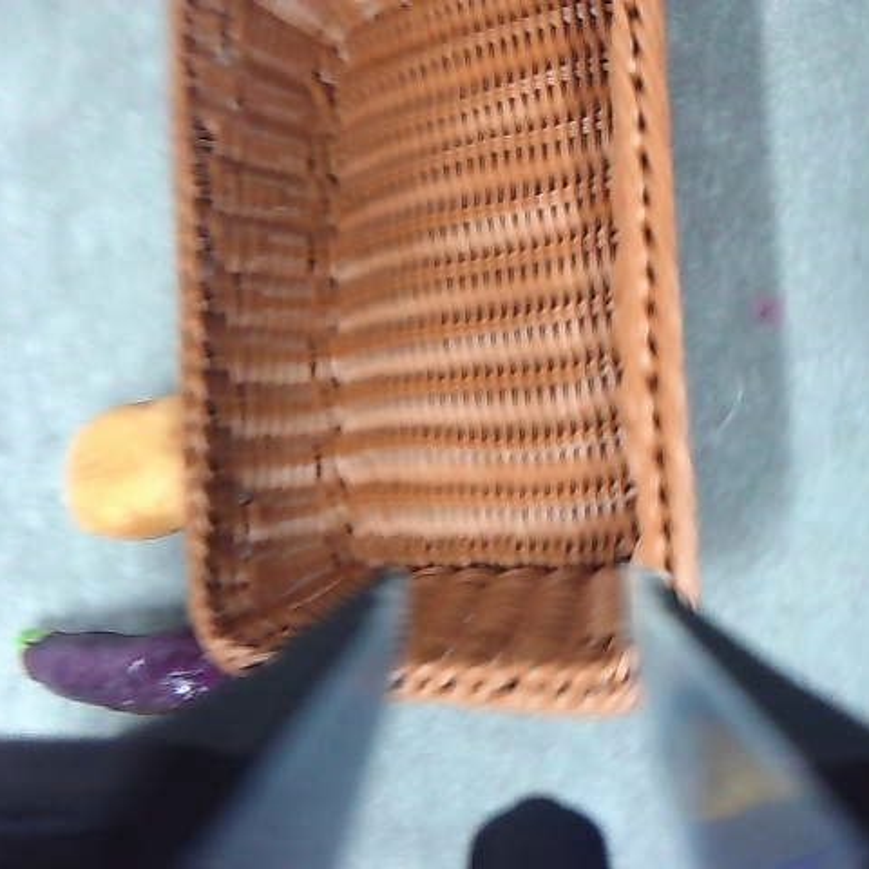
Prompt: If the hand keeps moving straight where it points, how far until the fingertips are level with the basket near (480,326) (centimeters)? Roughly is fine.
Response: 17

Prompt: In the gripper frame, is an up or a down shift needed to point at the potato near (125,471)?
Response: down

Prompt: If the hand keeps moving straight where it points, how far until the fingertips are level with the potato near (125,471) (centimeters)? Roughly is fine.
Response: 19

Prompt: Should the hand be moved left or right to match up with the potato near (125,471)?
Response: left

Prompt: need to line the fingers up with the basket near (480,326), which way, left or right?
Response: left

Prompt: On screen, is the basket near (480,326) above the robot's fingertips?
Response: yes

